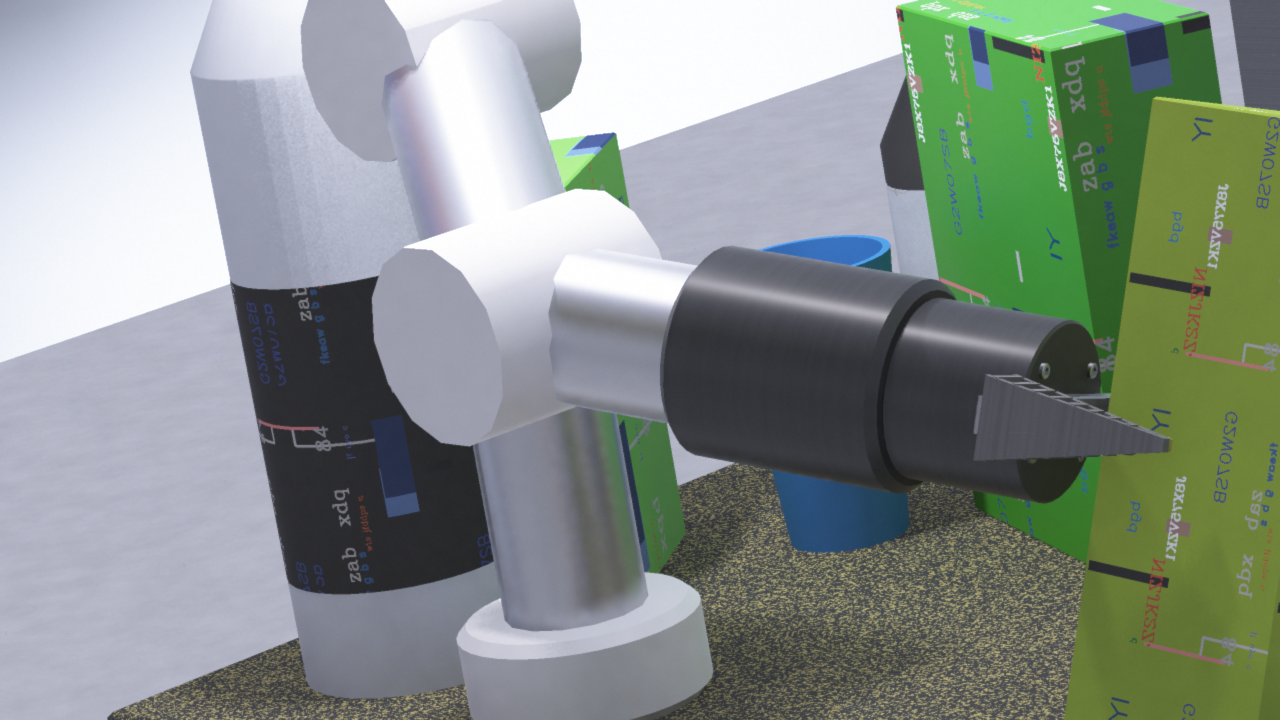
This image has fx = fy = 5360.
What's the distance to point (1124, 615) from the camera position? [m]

1.59m

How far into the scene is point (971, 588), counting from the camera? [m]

1.96m

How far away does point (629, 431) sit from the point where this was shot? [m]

2.02m

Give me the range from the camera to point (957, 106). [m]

1.98m

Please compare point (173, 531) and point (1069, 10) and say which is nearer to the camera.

point (1069, 10)

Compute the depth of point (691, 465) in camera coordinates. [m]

5.82m

